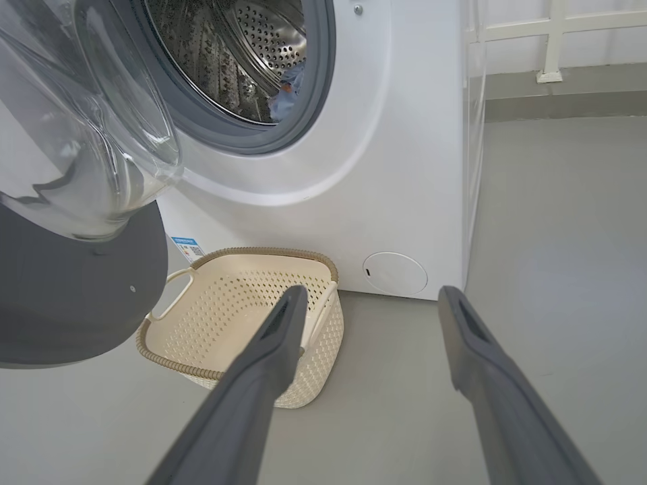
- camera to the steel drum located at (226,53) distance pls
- ~26 inches
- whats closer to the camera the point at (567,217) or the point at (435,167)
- the point at (435,167)
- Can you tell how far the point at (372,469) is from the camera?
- ~15 inches
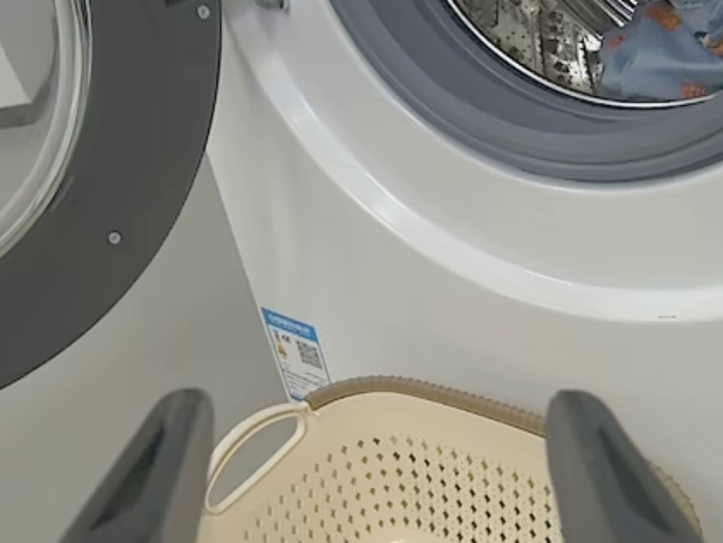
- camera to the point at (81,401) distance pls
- ~34 inches
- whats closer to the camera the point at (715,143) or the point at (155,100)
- the point at (715,143)
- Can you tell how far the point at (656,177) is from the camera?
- ~17 inches
